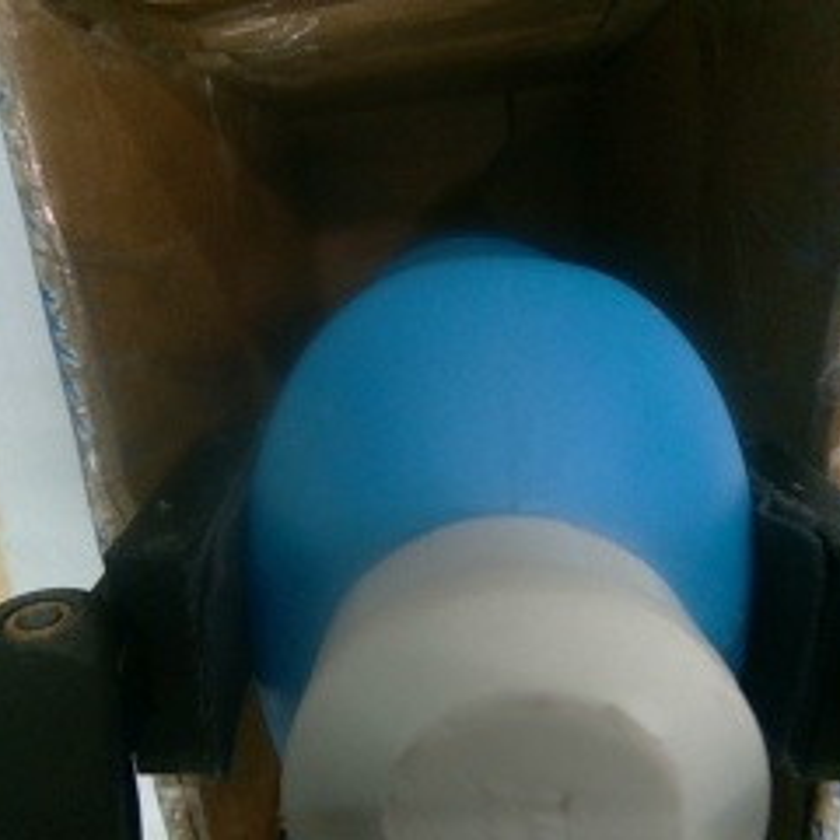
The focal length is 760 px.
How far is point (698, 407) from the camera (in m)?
0.086
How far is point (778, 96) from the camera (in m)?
0.105
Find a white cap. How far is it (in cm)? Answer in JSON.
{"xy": [523, 708], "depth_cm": 5.4}
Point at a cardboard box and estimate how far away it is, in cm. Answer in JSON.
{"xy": [257, 141], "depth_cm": 18.5}
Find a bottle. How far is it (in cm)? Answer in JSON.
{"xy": [502, 516], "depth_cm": 7.1}
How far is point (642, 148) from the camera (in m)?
0.176
